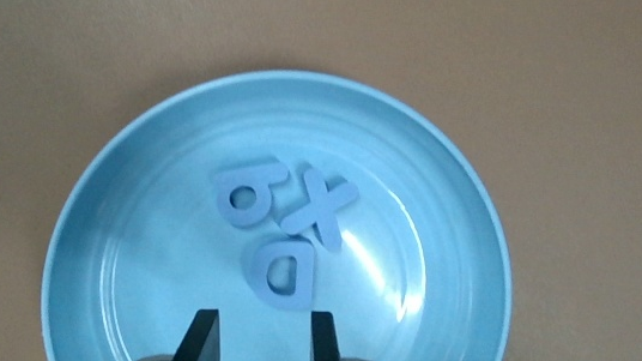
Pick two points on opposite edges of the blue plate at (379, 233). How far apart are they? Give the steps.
True span ≈ 19.1 cm
Edge pixels: (46, 264), (508, 264)
Apparent span = 508 - 46 = 462 px
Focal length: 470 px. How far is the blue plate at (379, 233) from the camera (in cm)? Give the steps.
Depth = focal length * true span / apparent span = 470 * 19.1 / 462 = 19.4 cm
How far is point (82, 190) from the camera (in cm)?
18.2
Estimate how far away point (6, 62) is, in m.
0.201
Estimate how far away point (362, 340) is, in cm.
21.9
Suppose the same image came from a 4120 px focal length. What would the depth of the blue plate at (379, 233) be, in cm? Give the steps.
Depth = focal length * true span / apparent span = 4120 * 19.1 / 462 = 170.3 cm
